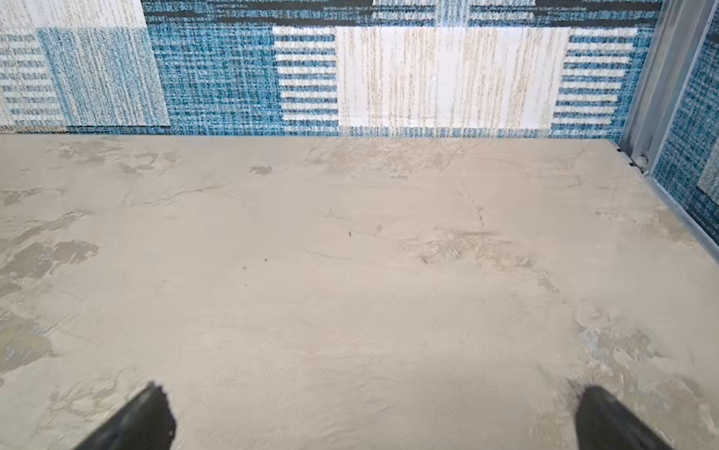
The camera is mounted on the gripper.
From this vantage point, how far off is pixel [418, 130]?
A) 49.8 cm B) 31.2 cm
A
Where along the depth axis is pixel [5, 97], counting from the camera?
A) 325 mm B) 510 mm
B
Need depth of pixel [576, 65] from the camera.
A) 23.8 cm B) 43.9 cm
B
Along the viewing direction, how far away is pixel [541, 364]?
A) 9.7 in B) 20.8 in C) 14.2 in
A
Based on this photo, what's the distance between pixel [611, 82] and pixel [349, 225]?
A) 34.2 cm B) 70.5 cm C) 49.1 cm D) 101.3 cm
A
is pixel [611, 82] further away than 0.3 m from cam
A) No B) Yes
B
